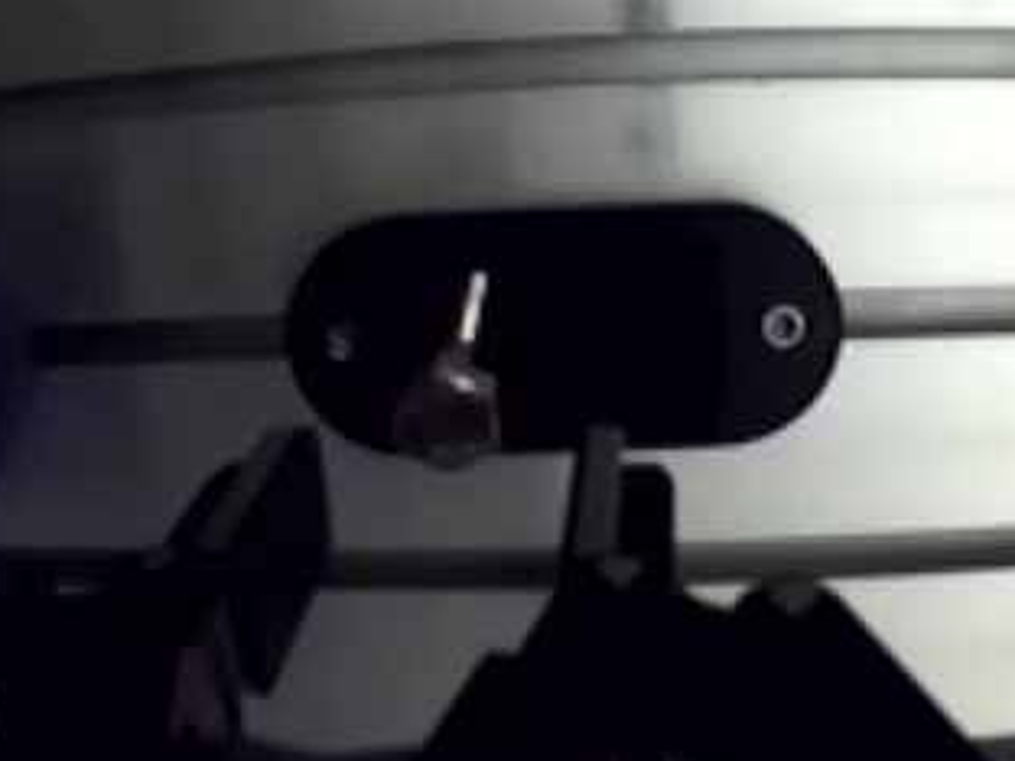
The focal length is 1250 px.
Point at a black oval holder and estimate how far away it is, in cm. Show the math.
Location: (665, 307)
Edge pixels: (288, 336), (841, 322)
Apparent span = √((841 − 288)² + (336 − 322)²) = 553 px
True span ≈ 10.4 cm
Distance from the camera = focal length × true span / apparent span = 1250 × 10.4 / 553 = 23.5 cm
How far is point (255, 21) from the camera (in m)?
0.23
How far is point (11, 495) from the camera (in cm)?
24.8
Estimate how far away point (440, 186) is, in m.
0.23
